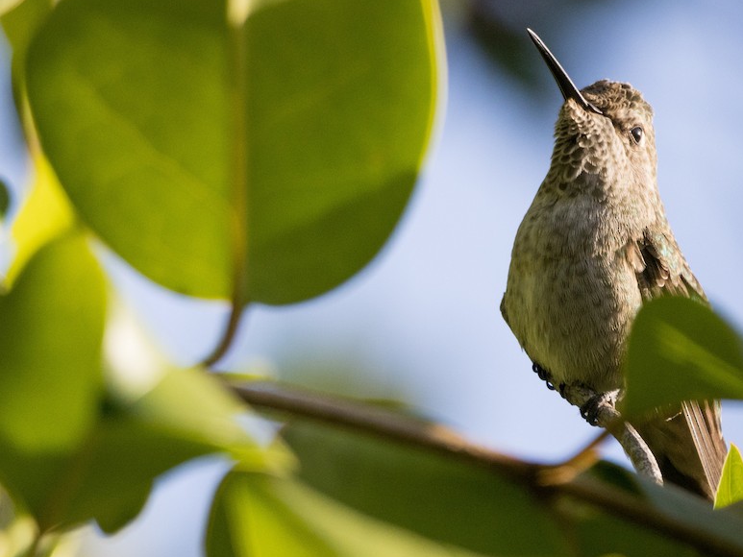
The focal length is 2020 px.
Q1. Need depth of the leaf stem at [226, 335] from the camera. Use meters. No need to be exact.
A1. 0.30m

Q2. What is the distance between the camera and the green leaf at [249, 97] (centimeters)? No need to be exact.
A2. 29cm

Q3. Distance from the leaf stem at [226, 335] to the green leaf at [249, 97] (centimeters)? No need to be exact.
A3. 4cm

